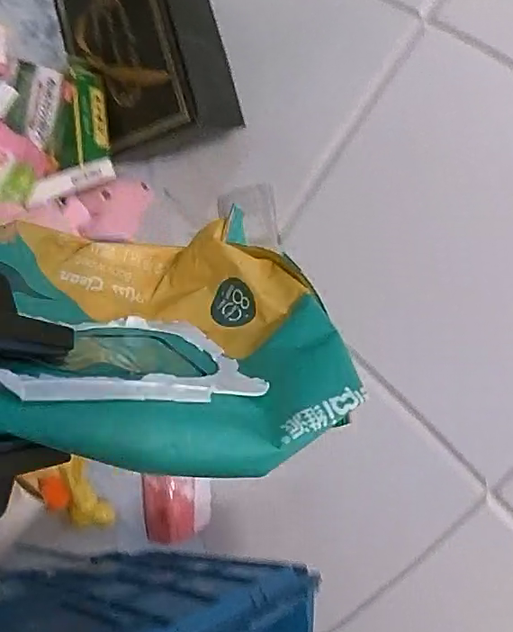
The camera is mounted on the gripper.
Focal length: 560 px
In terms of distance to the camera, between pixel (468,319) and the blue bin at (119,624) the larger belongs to pixel (468,319).
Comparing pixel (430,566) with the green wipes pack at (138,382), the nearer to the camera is the green wipes pack at (138,382).
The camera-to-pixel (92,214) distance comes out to 61.6 centimetres.
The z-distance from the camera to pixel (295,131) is 73.7 centimetres.
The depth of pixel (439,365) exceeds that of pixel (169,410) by 53.9 centimetres.
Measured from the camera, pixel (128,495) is 69.6 centimetres away.
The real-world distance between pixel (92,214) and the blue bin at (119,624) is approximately 44.7 centimetres.
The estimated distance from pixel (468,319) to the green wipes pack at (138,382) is 59.2 centimetres.
